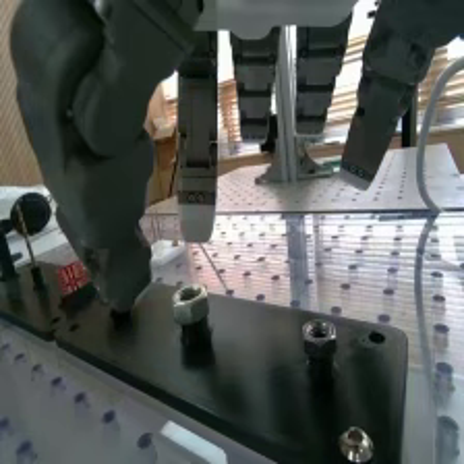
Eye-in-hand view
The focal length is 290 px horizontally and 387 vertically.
Not the length, the width: how wide is the bigger nut near (191, 301)? 1.7 cm
depth from camera for the bigger nut near (191, 301) 14.6 cm
